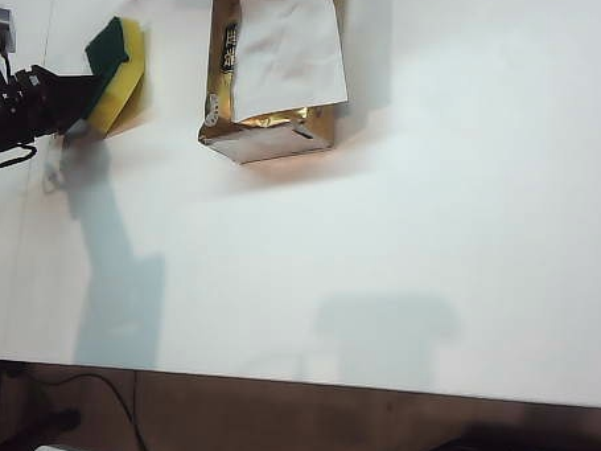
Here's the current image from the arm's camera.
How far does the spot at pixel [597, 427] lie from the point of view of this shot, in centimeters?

99.8 centimeters

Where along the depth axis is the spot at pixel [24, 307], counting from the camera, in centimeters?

68.5 centimeters

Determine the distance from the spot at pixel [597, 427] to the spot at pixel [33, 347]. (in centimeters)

87.6 centimeters

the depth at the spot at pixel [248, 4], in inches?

17.9 inches

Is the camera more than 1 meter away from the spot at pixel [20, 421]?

yes

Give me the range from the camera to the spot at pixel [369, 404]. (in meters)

1.254 meters

